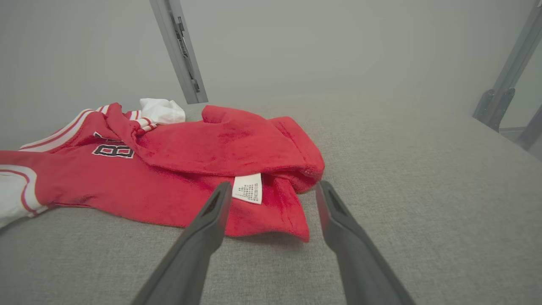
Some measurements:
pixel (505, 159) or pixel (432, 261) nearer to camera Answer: pixel (432, 261)
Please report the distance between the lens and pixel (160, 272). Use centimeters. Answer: around 6.1 centimetres
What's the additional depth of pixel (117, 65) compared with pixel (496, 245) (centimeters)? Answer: around 48.6 centimetres
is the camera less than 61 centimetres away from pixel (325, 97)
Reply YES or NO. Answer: YES
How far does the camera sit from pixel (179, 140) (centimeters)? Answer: around 22.4 centimetres
